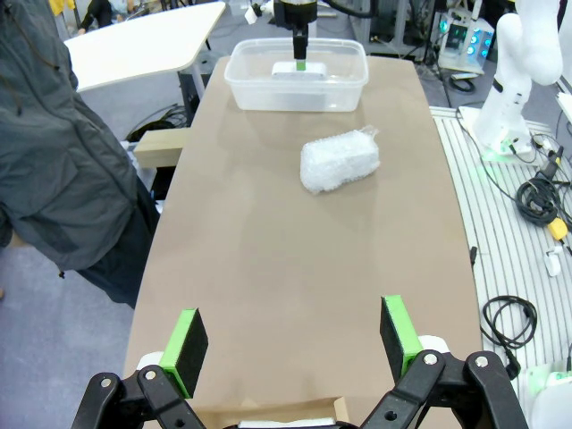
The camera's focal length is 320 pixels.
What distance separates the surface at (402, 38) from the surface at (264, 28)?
about 1.346 m

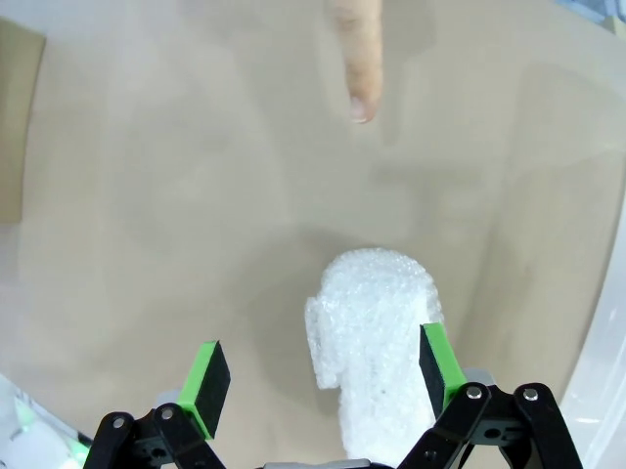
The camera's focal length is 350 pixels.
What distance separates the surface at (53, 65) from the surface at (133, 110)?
about 0.164 m

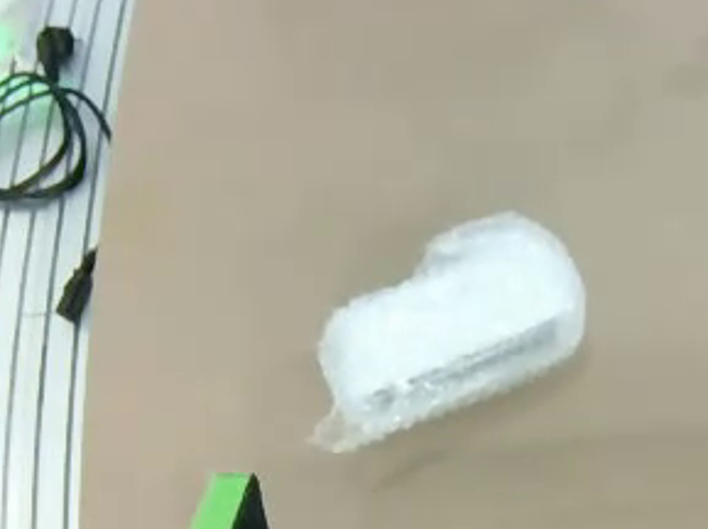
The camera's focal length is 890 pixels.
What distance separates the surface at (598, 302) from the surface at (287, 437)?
about 0.210 m

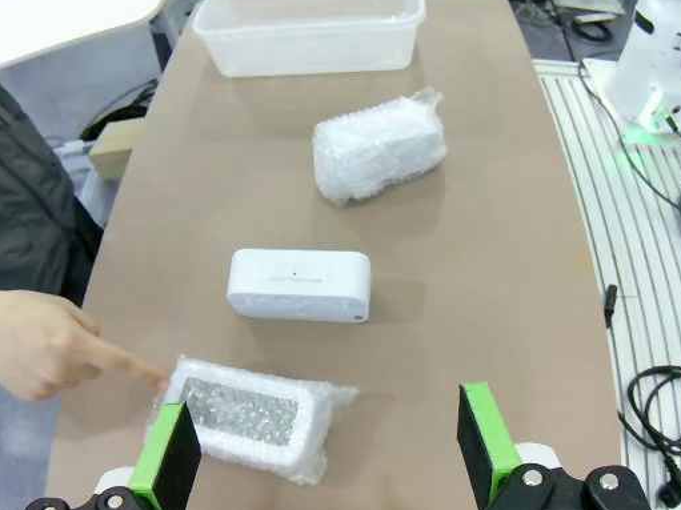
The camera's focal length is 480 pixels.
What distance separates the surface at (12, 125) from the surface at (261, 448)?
about 0.579 m

